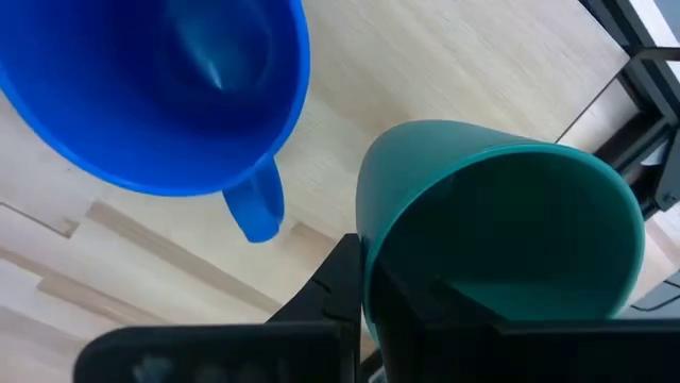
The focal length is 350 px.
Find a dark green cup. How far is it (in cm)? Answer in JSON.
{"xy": [502, 212], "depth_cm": 14.9}
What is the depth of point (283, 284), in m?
0.300
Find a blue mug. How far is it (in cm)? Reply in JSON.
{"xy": [154, 85], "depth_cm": 16.6}
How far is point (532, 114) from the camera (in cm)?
21.6
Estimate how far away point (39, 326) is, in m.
0.289
